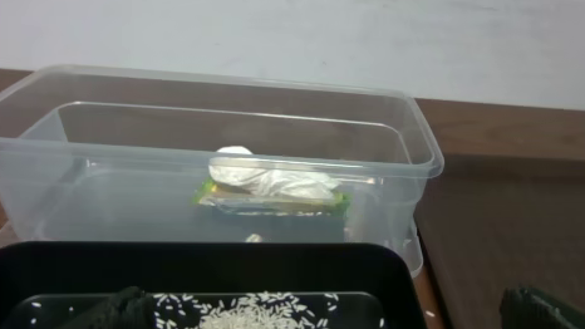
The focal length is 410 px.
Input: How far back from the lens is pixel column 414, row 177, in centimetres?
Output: 25.9 centimetres
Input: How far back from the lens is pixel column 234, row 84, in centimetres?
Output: 36.8 centimetres
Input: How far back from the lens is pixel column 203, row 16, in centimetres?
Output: 55.4 centimetres
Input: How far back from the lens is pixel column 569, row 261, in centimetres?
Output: 32.5 centimetres
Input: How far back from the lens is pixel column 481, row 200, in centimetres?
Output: 39.3 centimetres
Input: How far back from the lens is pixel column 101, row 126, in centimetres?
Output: 38.7 centimetres
